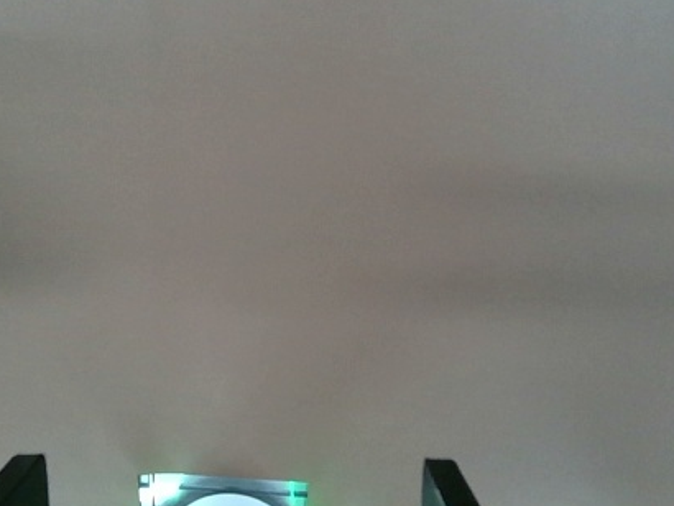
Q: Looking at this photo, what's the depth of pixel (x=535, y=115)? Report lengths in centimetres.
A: Around 59.6 centimetres.
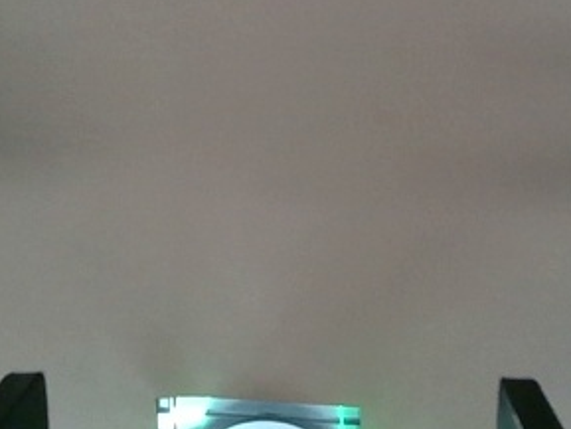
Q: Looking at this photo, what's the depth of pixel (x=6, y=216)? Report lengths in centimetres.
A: Around 68.6 centimetres.
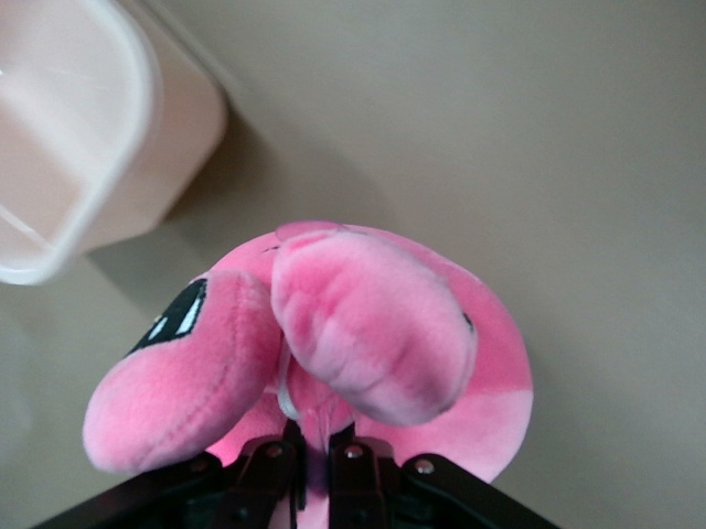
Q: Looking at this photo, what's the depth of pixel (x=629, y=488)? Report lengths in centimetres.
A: Around 39.0 centimetres.
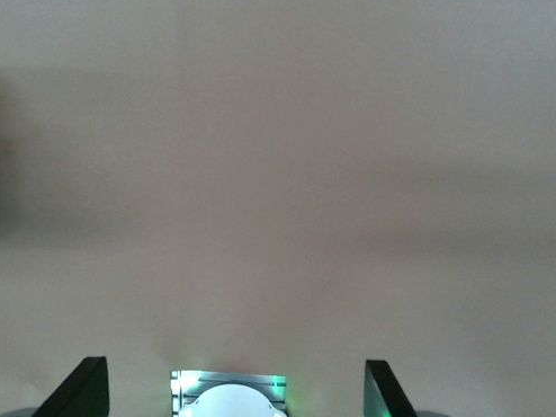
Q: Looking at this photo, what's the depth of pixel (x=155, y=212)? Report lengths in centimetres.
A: Around 62.7 centimetres.
